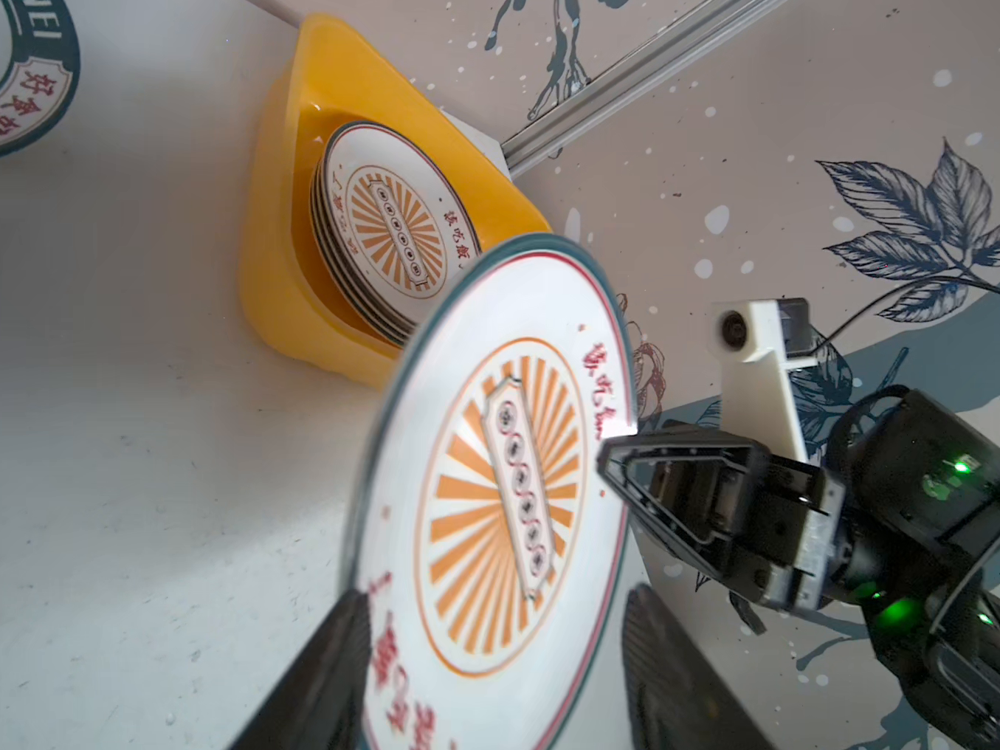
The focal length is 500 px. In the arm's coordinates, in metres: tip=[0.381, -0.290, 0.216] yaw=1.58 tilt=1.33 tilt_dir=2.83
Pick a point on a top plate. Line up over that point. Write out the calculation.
Top plate: pixel (485, 514)
Where the gripper would land: (65, 700)
Offset right in the picture ~ 0.050 m
Offset up in the picture ~ 0.042 m
Picture right, in the arm's axes = (cos(yaw), sin(yaw)) = (cos(1.58), sin(1.58)) = (-0.009, 1.000)
Picture up, in the arm's axes = (-sin(yaw), cos(yaw)) = (-1.000, -0.009)
Move = offset right * picture right + offset up * picture up = 0.050 * (-0.009, 1.000) + 0.042 * (-1.000, -0.009) = (-0.042, 0.050) m
Goal = tip + move = (0.381, -0.290) + (-0.042, 0.050) = (0.339, -0.240) m
Distance to move = sqrt((-0.042)**2 + 0.050**2) = 0.065 m
Lined up already (within 0.02 m)? 0.065 >= 0.02, so no
